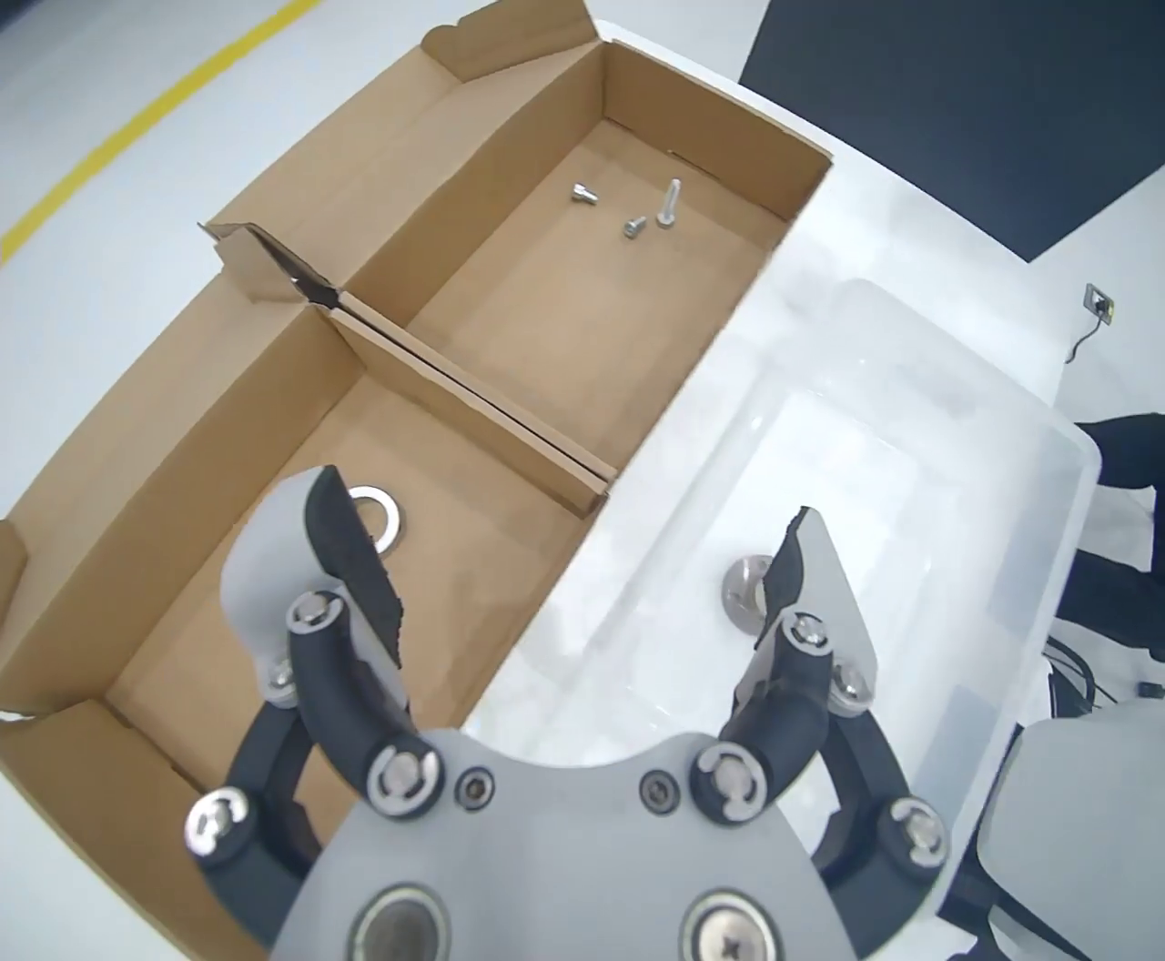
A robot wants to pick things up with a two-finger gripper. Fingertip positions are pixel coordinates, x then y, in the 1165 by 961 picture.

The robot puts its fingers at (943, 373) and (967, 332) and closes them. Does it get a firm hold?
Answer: Yes

